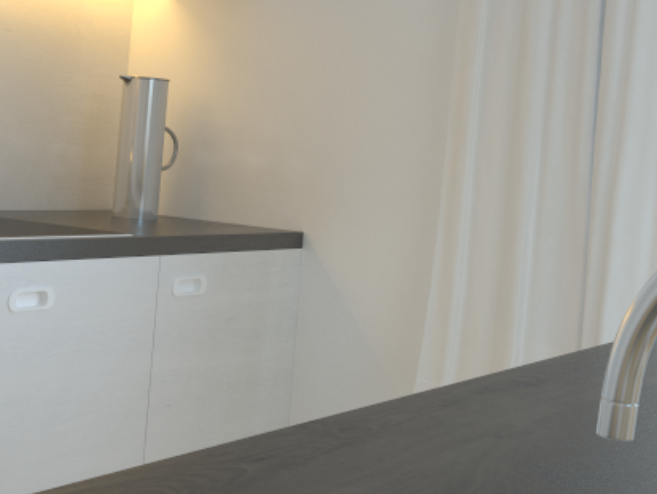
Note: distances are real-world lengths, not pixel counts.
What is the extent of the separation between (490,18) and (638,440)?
2.12 metres

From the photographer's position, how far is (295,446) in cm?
105

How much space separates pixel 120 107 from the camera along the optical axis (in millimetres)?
3768

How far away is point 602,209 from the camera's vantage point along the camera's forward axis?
119 inches

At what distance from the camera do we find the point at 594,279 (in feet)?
9.96

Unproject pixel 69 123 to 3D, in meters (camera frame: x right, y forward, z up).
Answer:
(-0.67, 3.59, 0.32)

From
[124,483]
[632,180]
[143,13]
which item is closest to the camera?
[124,483]

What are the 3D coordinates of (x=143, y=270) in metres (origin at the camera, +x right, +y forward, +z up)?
(-0.39, 2.95, -0.05)

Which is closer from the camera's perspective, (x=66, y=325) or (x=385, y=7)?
(x=66, y=325)

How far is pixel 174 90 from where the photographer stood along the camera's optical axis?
12.2 ft

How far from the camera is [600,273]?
9.95 ft

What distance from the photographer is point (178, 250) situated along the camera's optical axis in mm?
3059

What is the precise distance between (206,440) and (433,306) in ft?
1.96

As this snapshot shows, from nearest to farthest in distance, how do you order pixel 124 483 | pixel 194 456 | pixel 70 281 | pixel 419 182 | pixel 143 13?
pixel 124 483 < pixel 194 456 < pixel 70 281 < pixel 419 182 < pixel 143 13

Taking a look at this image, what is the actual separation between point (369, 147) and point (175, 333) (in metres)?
0.70

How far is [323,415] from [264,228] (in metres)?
0.48

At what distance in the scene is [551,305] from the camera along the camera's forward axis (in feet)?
10.2

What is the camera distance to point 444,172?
3.26 metres

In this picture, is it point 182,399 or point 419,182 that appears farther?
point 419,182

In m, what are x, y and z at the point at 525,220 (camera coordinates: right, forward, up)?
(0.43, 3.12, 0.06)

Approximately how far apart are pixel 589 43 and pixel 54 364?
1321mm

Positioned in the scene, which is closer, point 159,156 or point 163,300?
point 163,300

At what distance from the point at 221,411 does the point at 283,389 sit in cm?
27
